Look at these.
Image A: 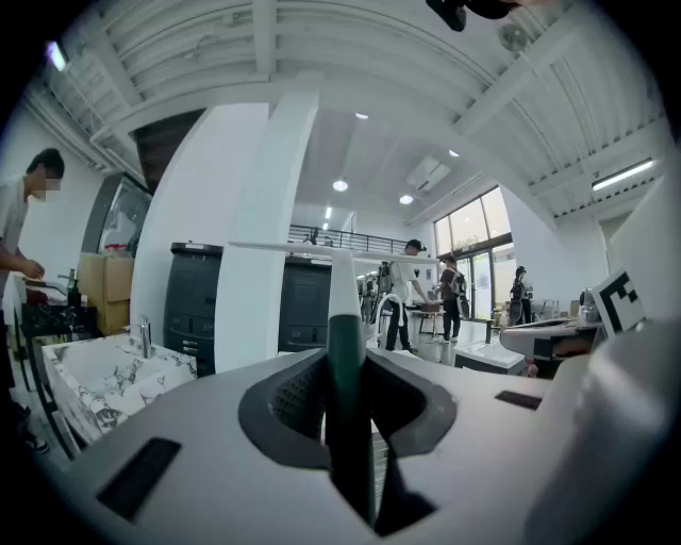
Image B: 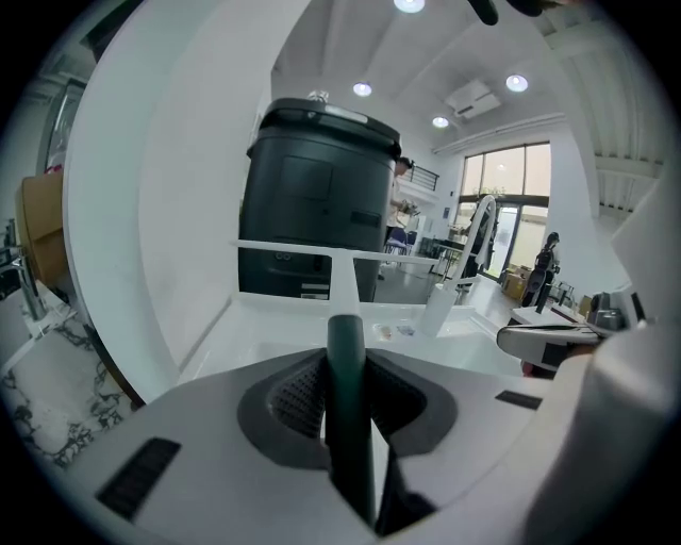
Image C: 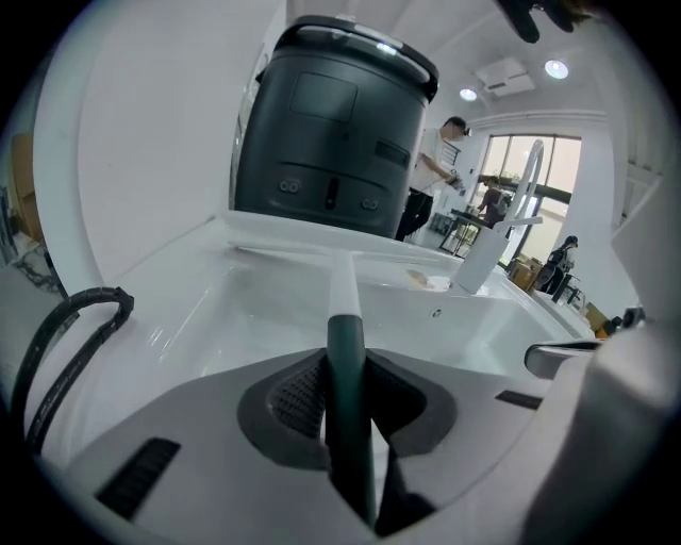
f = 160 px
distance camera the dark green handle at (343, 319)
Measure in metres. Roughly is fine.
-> 0.1m.
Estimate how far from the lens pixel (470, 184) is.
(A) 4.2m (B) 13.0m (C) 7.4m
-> (A)
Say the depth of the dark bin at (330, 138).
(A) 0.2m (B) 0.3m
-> (B)
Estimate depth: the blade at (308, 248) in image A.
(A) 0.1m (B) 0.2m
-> (B)
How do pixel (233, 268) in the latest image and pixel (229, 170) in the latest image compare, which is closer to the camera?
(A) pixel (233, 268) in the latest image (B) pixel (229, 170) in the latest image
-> (A)
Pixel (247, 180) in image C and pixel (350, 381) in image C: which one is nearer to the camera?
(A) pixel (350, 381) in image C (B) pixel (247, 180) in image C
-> (A)
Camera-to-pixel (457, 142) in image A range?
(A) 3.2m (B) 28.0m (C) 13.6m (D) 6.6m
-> (A)
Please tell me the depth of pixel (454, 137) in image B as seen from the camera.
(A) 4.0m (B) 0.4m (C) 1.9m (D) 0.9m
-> (A)
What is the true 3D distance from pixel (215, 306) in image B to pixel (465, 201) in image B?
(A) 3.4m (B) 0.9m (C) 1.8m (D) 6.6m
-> (D)
